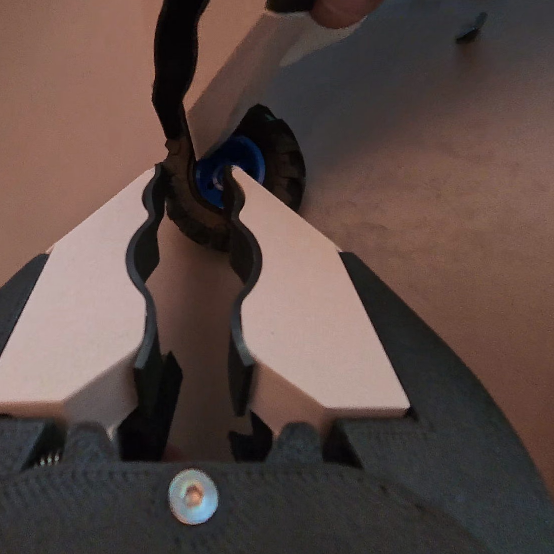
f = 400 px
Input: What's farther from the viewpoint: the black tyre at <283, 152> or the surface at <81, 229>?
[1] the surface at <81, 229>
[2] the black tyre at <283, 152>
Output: [2] the black tyre at <283, 152>
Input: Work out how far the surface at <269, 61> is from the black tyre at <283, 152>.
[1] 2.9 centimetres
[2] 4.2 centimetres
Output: [2] 4.2 centimetres
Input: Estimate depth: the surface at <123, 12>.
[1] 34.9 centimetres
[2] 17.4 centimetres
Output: [2] 17.4 centimetres
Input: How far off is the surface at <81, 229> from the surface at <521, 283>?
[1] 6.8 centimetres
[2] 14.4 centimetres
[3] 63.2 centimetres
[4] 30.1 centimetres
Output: [2] 14.4 centimetres
